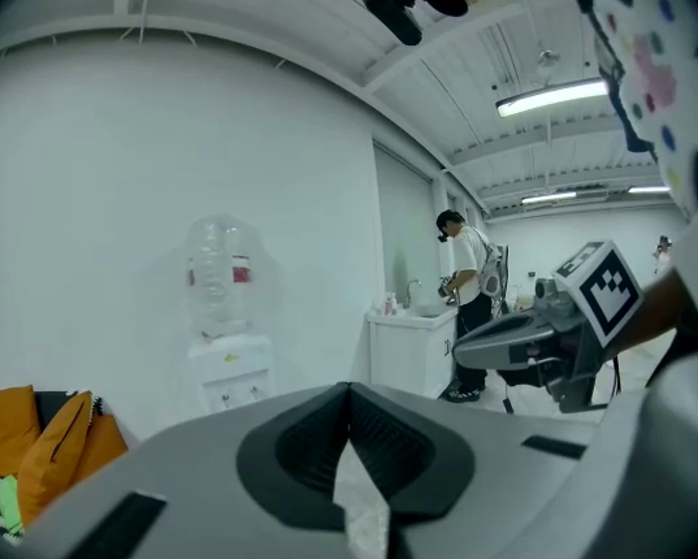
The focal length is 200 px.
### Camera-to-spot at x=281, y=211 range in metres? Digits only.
1.05

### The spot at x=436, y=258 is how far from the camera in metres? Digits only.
2.79

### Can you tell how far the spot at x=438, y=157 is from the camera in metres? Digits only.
2.54

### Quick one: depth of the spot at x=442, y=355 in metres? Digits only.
1.28

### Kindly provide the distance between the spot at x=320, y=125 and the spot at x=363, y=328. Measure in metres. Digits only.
1.58

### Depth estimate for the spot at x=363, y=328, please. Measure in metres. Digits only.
1.41

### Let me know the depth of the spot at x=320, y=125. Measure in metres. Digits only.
1.27

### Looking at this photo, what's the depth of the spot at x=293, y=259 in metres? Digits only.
1.09

